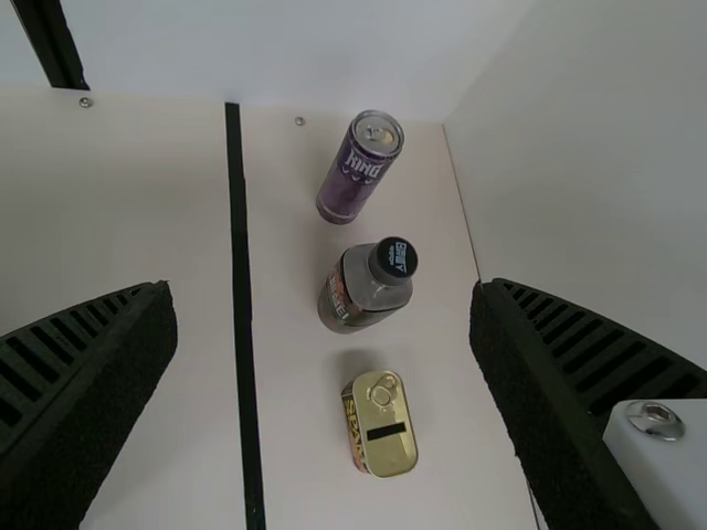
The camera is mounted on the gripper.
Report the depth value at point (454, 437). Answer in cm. Its depth is about 49.5 centimetres.
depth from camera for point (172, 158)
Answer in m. Estimated at 0.514 metres.
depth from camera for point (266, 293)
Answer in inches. It's 19.3 inches away.
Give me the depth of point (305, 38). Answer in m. I'd say 0.488 metres.
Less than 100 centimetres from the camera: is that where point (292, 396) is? yes
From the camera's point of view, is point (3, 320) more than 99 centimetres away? no
